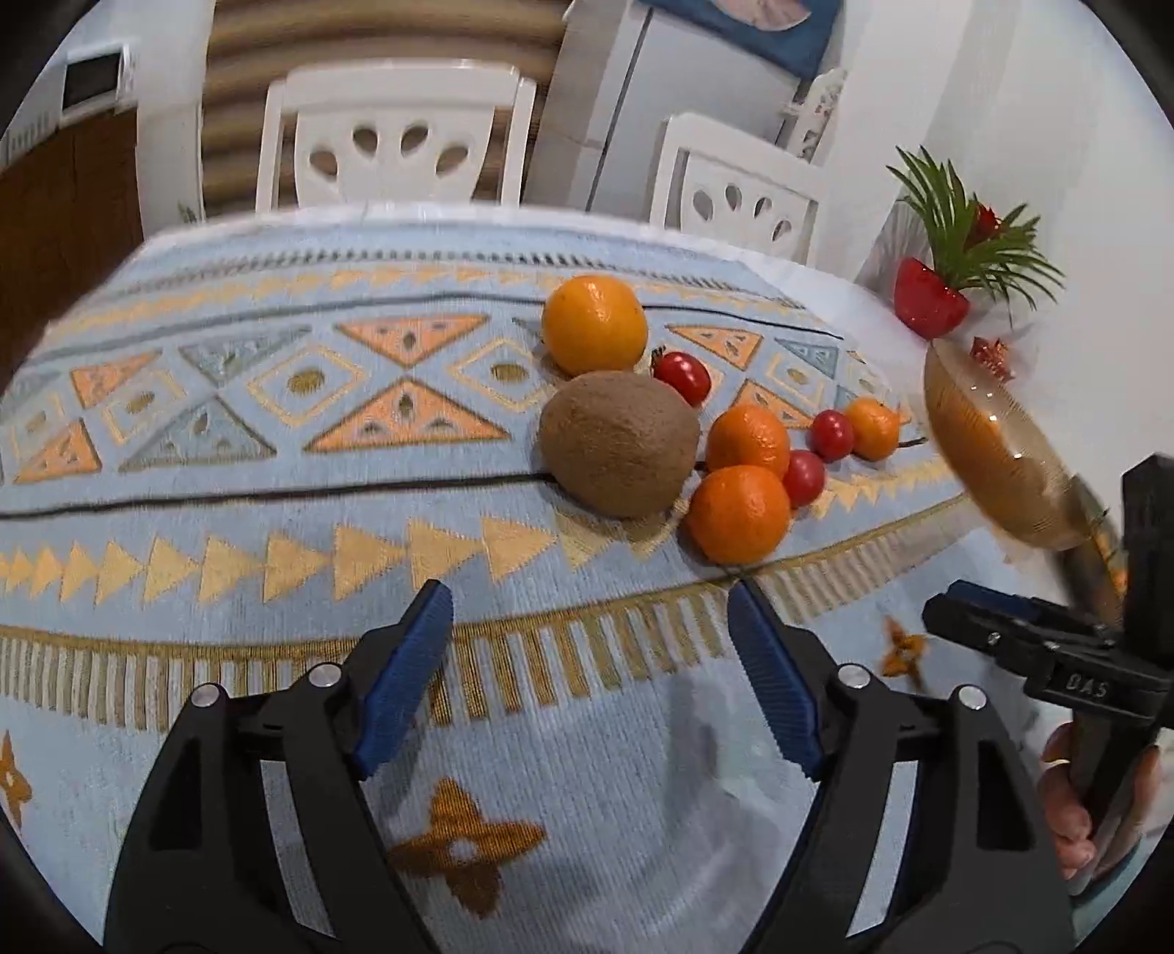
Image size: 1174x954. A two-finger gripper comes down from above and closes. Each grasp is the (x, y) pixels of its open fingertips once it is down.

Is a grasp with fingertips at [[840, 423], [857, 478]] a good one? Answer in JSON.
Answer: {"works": false, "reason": "slips"}

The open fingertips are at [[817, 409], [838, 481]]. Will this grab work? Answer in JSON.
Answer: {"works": true}

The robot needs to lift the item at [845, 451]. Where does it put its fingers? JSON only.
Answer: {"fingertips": [[796, 413], [858, 470]]}

